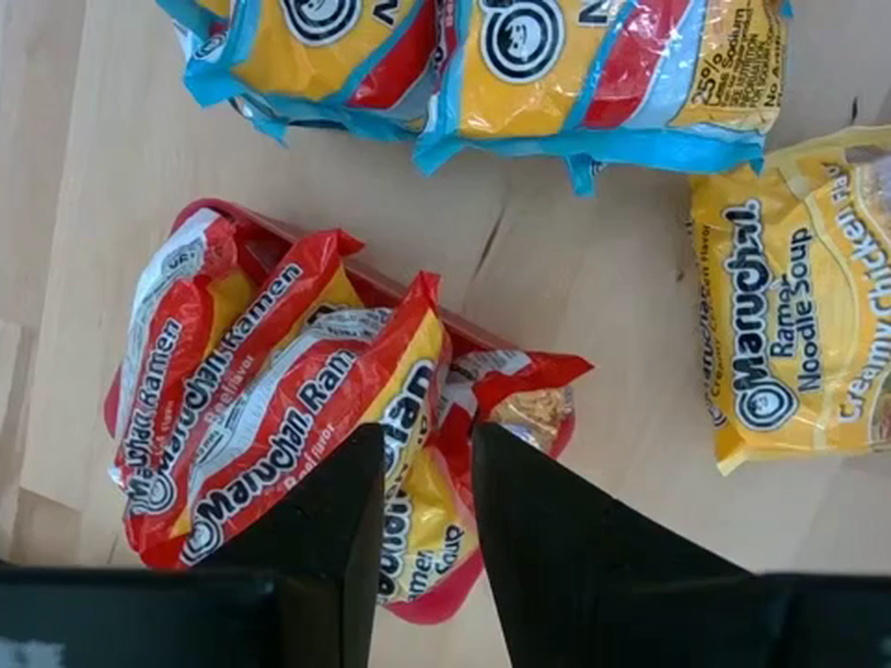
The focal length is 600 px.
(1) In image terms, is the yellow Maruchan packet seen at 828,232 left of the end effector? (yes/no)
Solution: no
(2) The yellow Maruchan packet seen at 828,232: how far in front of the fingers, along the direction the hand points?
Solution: 13.6 centimeters
